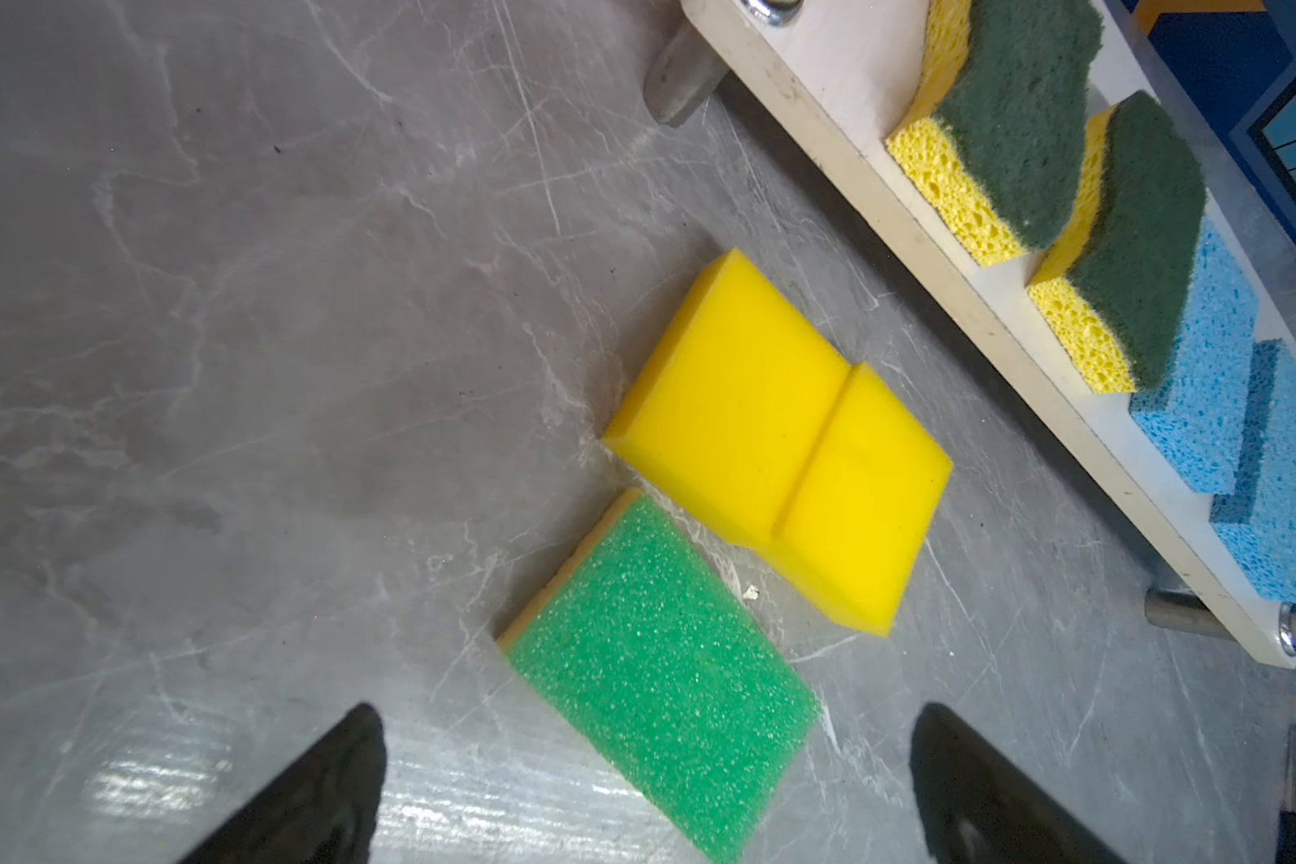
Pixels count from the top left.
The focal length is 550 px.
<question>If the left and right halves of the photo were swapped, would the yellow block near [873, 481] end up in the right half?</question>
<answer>No</answer>
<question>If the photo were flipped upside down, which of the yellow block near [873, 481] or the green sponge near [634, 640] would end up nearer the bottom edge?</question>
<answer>The yellow block</answer>
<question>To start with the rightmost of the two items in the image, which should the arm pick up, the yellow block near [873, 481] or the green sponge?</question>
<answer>The yellow block</answer>
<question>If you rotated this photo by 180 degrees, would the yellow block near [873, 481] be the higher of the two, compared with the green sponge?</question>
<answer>No</answer>
